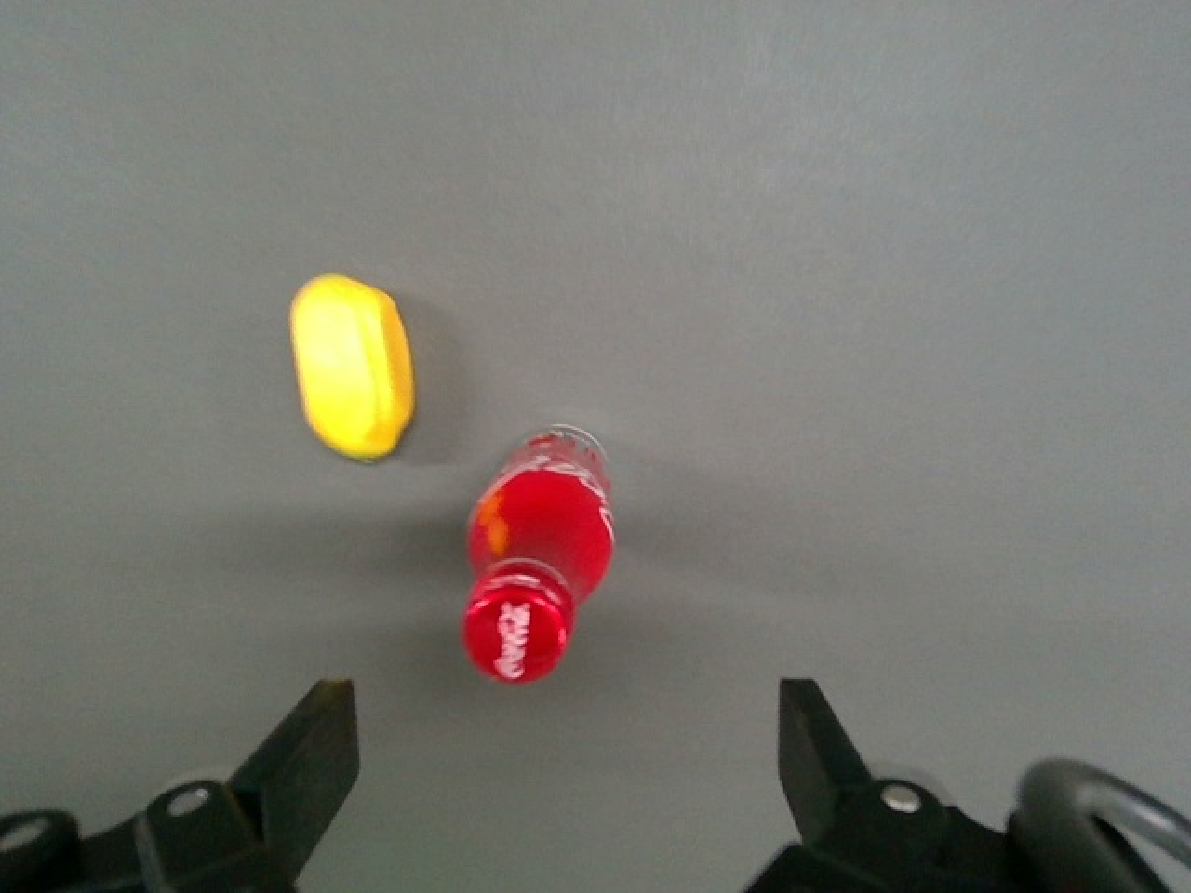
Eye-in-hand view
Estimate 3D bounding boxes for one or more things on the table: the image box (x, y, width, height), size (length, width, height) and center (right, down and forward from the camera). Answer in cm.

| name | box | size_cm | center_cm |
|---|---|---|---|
| yellow plastic object | [290, 273, 125, 187] | [7.9, 4.1, 5.0] | [-10.3, -3.5, 32.0] |

